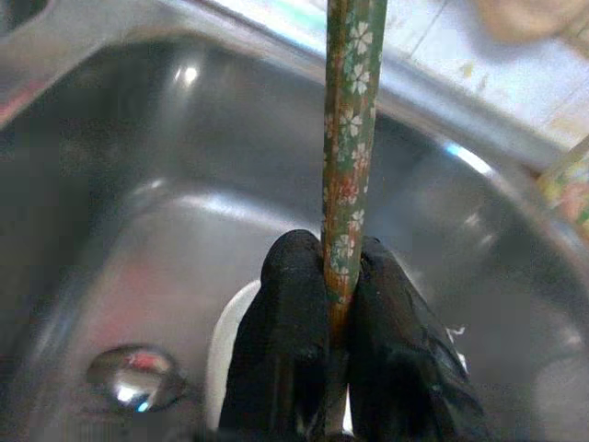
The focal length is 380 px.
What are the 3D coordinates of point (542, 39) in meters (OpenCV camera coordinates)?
(0.231, -0.171, 0.346)

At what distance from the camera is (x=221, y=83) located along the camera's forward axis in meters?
0.270

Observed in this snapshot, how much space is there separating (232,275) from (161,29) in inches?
7.69

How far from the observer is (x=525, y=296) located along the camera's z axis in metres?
0.305

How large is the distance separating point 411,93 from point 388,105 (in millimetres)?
55

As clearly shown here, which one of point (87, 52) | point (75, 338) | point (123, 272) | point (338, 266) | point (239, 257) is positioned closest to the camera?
point (338, 266)

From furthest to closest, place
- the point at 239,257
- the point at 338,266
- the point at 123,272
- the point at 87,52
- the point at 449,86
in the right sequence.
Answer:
the point at 449,86 > the point at 239,257 > the point at 123,272 > the point at 87,52 > the point at 338,266

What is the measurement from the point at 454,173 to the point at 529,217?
2.85 inches

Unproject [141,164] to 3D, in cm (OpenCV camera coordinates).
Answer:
(-11.3, -4.1, 26.9)

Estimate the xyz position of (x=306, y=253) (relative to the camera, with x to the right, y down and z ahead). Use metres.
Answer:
(0.002, 0.007, 0.078)

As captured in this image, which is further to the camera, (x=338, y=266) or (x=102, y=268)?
(x=102, y=268)

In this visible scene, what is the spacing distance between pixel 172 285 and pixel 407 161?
22.7 centimetres

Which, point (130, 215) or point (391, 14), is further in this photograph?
point (391, 14)

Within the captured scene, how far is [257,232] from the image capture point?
353 mm

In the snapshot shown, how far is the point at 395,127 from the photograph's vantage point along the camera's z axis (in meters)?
0.317

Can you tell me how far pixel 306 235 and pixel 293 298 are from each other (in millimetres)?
25

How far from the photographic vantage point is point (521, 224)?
1.047ft

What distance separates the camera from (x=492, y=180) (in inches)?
13.03

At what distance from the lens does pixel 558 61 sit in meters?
0.378

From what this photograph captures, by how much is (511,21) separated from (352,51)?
367 millimetres

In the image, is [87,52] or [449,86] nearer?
[87,52]

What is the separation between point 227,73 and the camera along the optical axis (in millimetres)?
270

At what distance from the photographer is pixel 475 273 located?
347 mm
